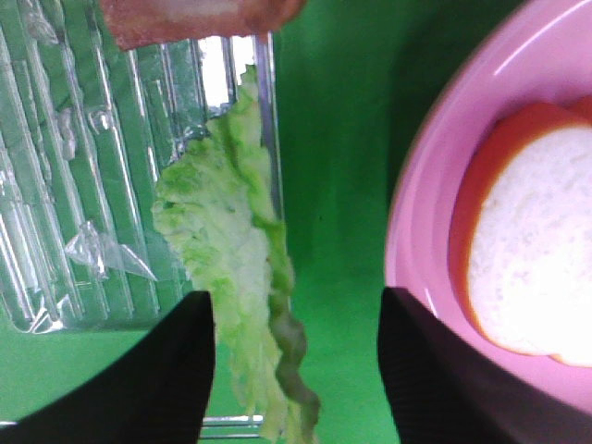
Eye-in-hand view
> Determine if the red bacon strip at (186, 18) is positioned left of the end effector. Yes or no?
Yes
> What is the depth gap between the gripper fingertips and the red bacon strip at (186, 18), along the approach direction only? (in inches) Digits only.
2.3
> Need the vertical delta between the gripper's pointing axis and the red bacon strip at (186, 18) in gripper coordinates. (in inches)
up 3.0
